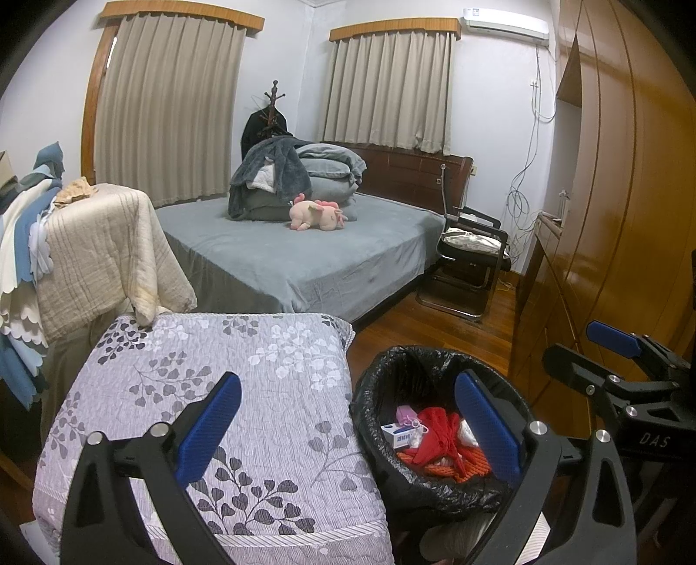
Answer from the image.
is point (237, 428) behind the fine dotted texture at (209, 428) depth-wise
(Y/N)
Y
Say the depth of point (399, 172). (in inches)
94.8 in
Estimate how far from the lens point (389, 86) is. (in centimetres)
204.6 cm
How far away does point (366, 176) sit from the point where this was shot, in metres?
2.615 m
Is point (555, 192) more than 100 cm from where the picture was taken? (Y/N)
Y
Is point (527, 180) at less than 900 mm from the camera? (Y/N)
N
